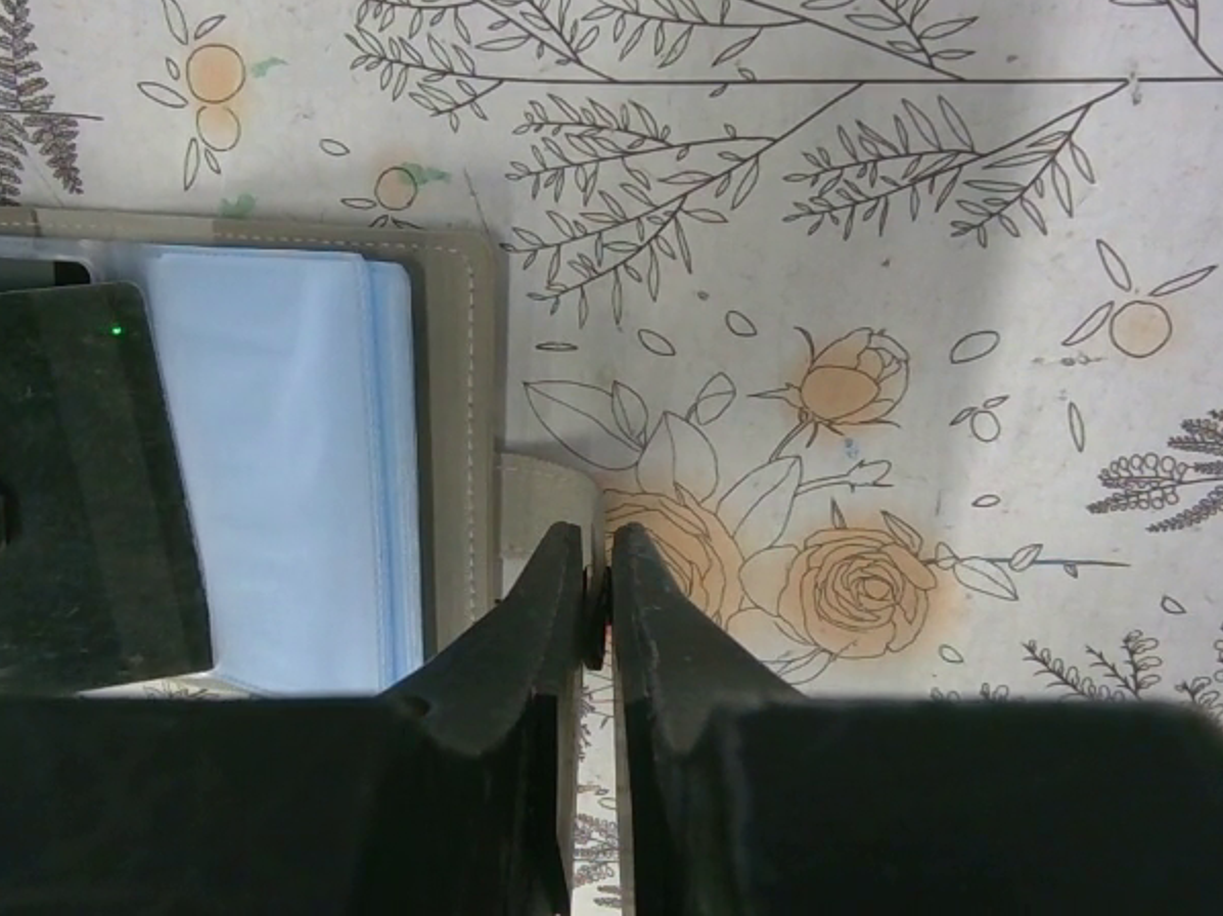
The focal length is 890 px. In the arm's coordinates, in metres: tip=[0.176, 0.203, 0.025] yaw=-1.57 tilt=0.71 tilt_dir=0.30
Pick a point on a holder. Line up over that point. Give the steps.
Holder: pixel (455, 344)
Where the gripper would land: (626, 508)
Error right in the image ≈ -0.033 m
Error up in the image ≈ 0.031 m
Image right, in the arm's axes = (cos(yaw), sin(yaw)) = (cos(-1.57), sin(-1.57)) = (0.001, -1.000)
Image up, in the arm's axes = (-sin(yaw), cos(yaw)) = (1.000, 0.001)
Move = error right × image right + error up × image up = -0.033 × (0.001, -1.000) + 0.031 × (1.000, 0.001) = (0.031, 0.033) m
Target = tip + move = (0.176, 0.203) + (0.031, 0.033) = (0.207, 0.236) m
Length of the move = √(0.031² + 0.033²) = 0.045 m
Lined up before the move (within 0.02 m)? 0.045 ≥ 0.02, so no
